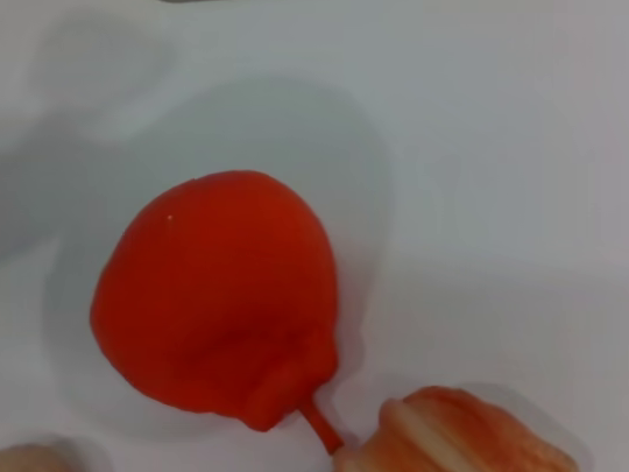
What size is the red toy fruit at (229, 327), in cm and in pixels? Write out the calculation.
Actual span: about 8.0 cm
Edge pixels: (205, 412), (273, 178)
Span in pixels = sqrt((273 - 205)^2 + (412 - 178)^2) = 244 px
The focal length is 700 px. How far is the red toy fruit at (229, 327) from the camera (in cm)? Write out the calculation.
Distance from the camera = focal length * actual span / span in pixels = 700 * 8.0 / 244 = 23.0 cm
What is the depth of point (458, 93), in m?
0.278
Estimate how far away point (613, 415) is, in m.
0.201
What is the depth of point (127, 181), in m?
0.329
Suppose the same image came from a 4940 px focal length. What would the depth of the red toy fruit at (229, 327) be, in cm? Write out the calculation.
Distance from the camera = focal length * actual span / span in pixels = 4940 * 8.0 / 244 = 162.0 cm
